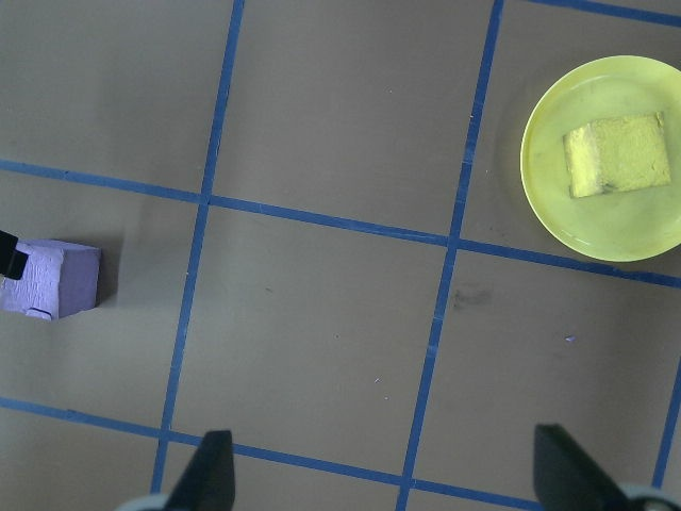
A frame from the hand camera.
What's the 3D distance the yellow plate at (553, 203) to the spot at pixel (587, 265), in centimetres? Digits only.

6.8

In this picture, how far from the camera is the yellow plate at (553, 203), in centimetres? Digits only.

46.4

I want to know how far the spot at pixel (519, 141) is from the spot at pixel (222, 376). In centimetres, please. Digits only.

36.8

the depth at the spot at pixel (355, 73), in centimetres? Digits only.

47.1

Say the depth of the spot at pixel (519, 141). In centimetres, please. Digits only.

46.8

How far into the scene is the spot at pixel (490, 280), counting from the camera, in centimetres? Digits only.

47.4

